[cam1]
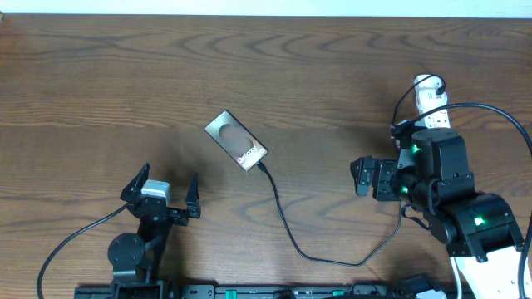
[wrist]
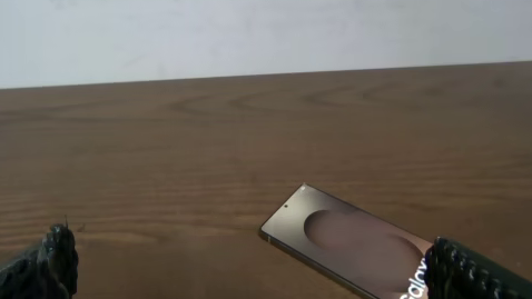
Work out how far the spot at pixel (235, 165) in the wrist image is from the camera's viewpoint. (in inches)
I'd say 16.0 inches.

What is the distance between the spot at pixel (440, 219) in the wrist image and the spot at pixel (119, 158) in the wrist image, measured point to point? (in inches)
approx 13.4 inches

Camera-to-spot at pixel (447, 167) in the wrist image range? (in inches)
That's 16.2 inches.

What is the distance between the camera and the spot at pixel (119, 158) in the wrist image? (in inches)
Somewhere near 16.2 inches.

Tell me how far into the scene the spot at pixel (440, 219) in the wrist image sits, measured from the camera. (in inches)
13.5 inches.

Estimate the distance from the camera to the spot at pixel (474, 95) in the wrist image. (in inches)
Somewhere near 22.4 inches.

